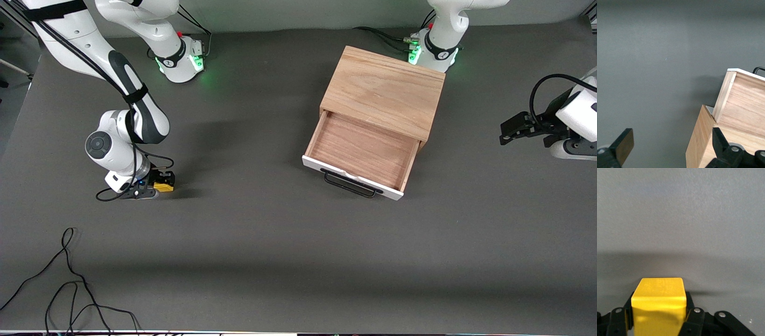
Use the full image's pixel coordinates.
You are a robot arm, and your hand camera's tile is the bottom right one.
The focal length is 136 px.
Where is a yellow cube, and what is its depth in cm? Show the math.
Position in the image: (658, 306)
Endpoints: (631, 306), (686, 306)
Span in the image = 686 - 631 = 55 px
Real span ≈ 5.0 cm
Depth = focal length * real span / span in the image = 136 * 5.0 / 55 = 12.4 cm
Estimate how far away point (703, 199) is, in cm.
15.4
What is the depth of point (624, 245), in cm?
16.3
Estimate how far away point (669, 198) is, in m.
0.153
